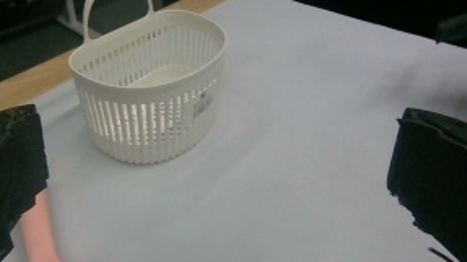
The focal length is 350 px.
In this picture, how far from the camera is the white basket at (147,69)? 41.8 centimeters
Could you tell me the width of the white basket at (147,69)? 14.1 centimeters
